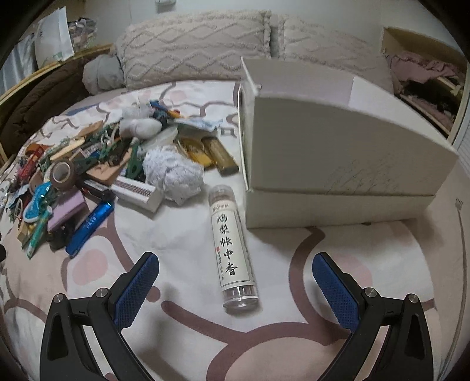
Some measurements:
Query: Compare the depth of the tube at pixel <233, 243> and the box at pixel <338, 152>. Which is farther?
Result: the tube
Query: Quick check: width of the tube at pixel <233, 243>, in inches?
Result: about 0.9 in
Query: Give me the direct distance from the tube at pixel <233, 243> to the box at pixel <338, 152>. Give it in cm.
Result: about 9.3 cm
